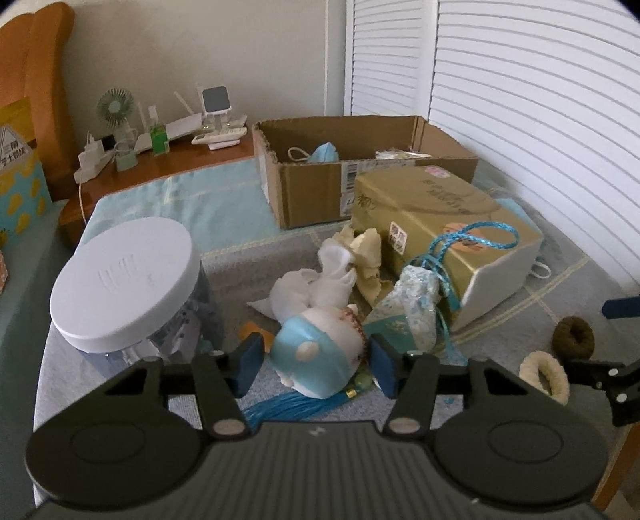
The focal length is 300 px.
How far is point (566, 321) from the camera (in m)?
0.170
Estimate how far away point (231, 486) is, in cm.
4.1
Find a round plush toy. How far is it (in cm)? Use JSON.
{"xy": [316, 353], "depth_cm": 13.3}
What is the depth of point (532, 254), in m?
0.181
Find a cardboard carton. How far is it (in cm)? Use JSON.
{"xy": [410, 212], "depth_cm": 19.0}
